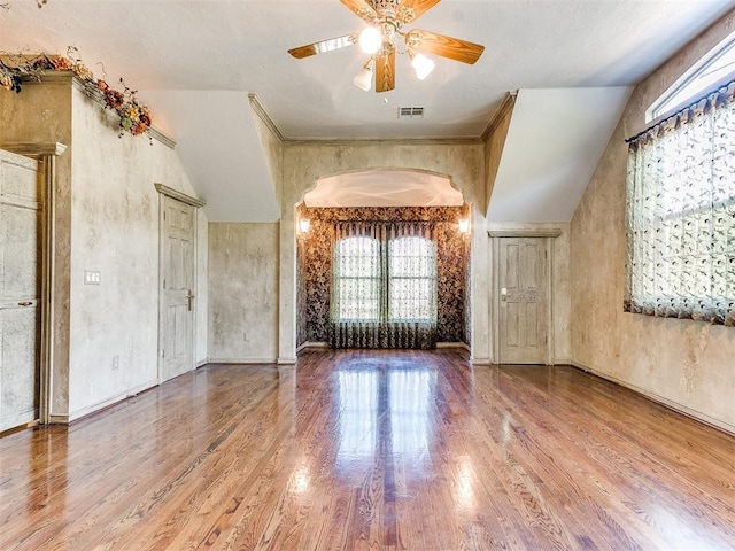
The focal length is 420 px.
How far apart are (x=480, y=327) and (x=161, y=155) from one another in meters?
4.84

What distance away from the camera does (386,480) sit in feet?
8.10

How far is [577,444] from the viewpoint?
3.02 m

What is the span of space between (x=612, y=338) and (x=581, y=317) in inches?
32.2

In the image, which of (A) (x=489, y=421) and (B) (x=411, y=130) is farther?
(B) (x=411, y=130)

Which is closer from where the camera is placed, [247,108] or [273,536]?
[273,536]

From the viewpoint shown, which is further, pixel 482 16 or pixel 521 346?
pixel 521 346

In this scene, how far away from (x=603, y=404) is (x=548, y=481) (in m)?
2.01

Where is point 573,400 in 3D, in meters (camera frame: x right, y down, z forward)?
(2.08, 1.26, 4.21)

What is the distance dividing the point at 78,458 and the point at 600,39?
17.1ft

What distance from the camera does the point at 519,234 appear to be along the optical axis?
20.2 feet

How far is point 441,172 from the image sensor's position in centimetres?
614

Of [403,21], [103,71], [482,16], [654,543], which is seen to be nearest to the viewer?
[654,543]

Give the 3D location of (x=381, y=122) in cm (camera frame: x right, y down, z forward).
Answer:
(19, -201, 546)

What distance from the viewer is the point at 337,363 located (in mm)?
6406

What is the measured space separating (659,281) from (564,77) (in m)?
2.29

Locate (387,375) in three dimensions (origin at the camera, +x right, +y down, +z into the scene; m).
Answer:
(0.26, 1.32, 5.46)

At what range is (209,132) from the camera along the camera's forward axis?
5.14 meters

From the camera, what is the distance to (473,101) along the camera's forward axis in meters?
4.89

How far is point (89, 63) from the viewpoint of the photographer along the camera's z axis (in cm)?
399

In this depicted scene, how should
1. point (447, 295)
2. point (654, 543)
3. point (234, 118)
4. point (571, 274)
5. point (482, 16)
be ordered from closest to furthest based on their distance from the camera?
point (654, 543) < point (482, 16) < point (234, 118) < point (571, 274) < point (447, 295)

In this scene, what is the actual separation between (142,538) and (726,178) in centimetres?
447

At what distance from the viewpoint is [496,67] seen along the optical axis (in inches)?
162
